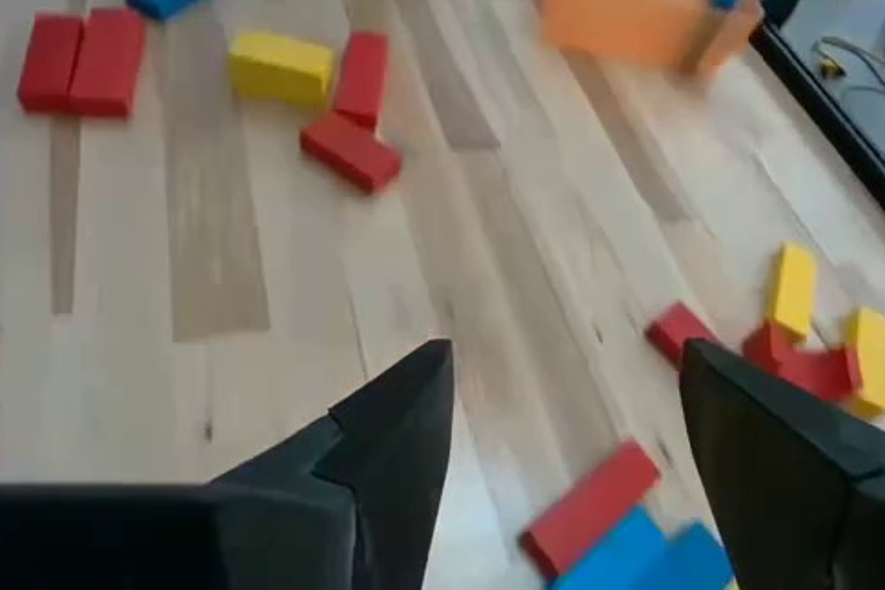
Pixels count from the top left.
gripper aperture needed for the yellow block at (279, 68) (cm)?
That'd be about 4.1 cm.
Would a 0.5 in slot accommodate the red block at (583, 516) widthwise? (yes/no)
no
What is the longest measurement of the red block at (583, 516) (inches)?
It measures roughly 3.0 in.
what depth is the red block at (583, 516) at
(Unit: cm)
It's roughly 27.9 cm from the lens.
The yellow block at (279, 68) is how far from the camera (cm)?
Around 38.2 cm.
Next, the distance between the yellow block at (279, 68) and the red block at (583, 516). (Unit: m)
Best guess: 0.325 m.
